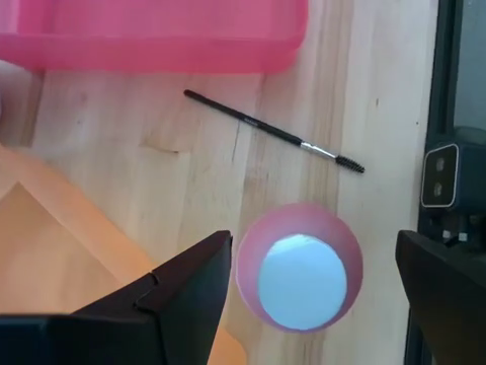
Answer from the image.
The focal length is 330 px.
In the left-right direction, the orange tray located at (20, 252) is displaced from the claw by 223 mm to the left.
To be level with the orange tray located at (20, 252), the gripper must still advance 128 mm.
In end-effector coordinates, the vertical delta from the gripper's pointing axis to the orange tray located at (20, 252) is 84 mm down.
